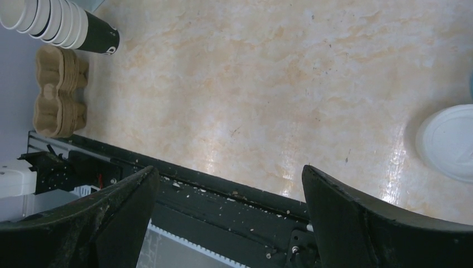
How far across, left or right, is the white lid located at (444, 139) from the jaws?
10.2 in to the right
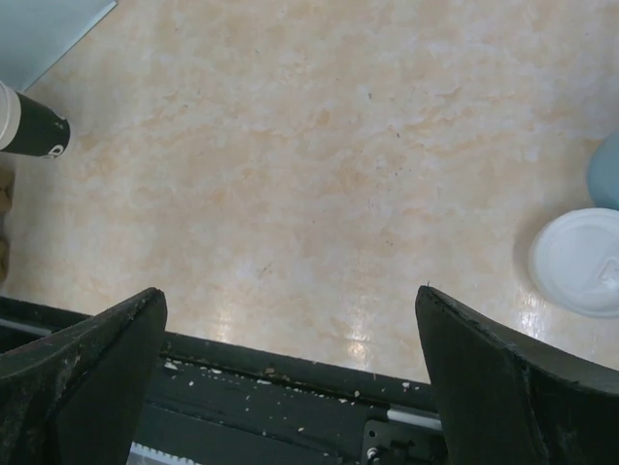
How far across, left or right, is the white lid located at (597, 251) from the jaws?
10.1 in to the right
